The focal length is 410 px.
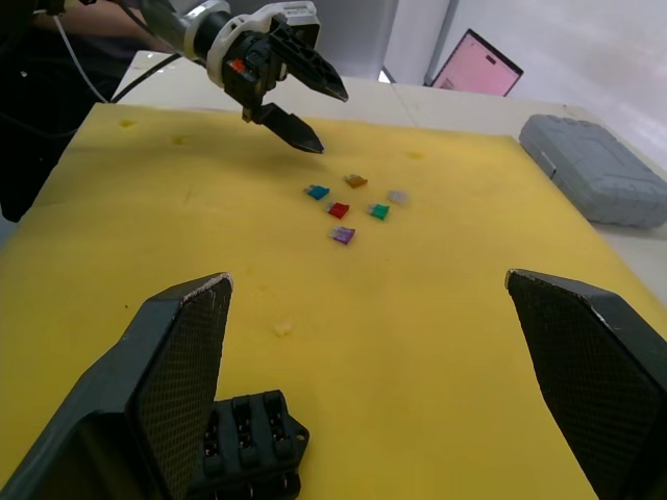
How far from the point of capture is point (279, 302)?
28.4cm

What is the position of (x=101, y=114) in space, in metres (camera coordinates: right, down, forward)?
(-0.252, -0.143, 0.431)

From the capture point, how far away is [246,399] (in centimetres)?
20.0

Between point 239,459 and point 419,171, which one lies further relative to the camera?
point 419,171

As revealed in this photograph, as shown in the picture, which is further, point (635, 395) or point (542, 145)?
point (542, 145)

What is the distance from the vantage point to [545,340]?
8.7cm

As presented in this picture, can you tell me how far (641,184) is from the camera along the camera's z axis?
50.3 cm

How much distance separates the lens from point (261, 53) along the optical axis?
0.34m

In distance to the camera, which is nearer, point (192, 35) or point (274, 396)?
point (274, 396)

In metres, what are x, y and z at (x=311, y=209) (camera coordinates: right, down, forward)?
(-0.024, -0.034, 0.369)

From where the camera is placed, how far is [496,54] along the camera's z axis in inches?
44.16

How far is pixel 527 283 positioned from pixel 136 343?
8.1cm

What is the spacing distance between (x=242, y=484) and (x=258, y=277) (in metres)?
0.14

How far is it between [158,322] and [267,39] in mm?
336

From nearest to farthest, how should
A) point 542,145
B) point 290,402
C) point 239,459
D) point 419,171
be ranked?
point 239,459 < point 290,402 < point 419,171 < point 542,145

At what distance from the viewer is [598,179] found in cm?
49.1

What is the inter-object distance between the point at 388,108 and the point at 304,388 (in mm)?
477

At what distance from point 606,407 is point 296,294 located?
236 mm

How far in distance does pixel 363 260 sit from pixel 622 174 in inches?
15.74

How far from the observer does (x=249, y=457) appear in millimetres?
179

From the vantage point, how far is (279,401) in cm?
20.3

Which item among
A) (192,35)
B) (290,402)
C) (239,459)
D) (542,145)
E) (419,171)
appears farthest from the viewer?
(542,145)

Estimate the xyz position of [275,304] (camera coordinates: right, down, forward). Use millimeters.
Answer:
(-43, 39, 281)
